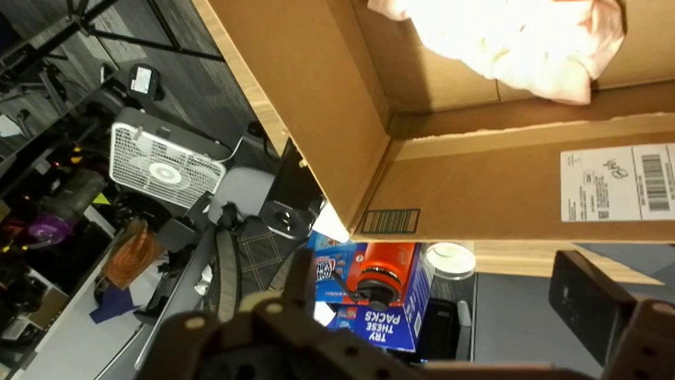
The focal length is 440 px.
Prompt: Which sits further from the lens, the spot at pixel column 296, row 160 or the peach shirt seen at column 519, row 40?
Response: The spot at pixel column 296, row 160.

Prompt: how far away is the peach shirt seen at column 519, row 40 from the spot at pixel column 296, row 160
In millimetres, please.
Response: 423 mm.

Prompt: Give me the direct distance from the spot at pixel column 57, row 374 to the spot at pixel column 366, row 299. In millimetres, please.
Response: 3056 mm.

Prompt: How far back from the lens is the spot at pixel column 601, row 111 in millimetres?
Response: 555 mm.

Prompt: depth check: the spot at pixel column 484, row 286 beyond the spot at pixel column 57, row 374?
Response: Nope.

